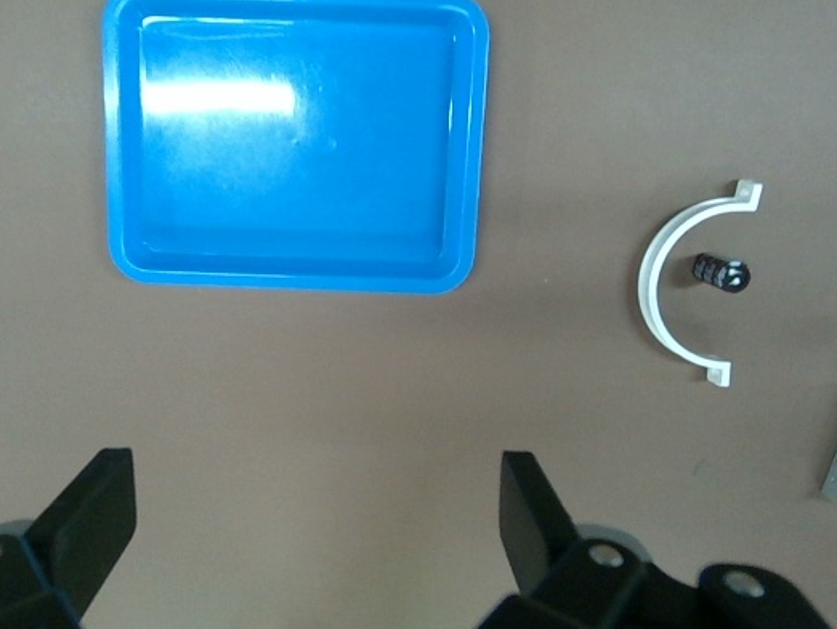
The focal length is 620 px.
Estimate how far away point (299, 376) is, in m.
0.615
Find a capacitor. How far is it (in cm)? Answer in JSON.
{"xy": [727, 275], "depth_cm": 55.1}
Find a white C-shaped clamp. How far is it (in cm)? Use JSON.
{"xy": [744, 199], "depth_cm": 56.8}
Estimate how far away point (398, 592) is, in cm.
65.8
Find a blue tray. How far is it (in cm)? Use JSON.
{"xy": [295, 127], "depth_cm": 57.3}
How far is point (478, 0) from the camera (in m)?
0.556
